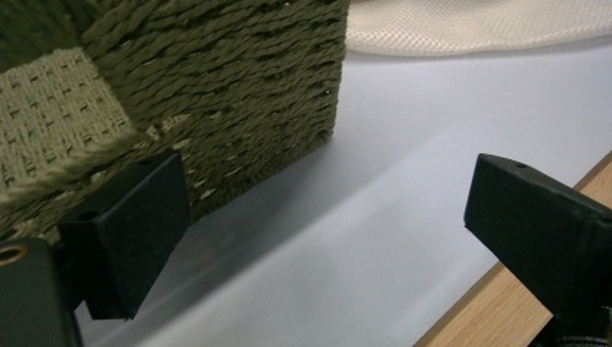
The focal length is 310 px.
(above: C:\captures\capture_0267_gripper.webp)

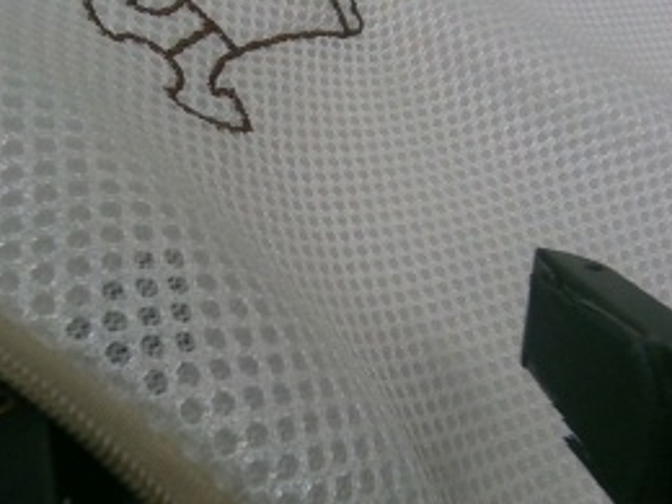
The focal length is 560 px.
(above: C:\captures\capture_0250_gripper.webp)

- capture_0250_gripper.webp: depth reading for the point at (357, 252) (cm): 14.0
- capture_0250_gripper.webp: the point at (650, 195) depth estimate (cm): 16.8
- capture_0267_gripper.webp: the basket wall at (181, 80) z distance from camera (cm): 9.8
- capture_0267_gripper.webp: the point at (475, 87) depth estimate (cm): 20.8
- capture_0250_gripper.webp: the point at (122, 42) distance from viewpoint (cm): 13.1
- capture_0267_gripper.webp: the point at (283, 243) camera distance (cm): 14.8
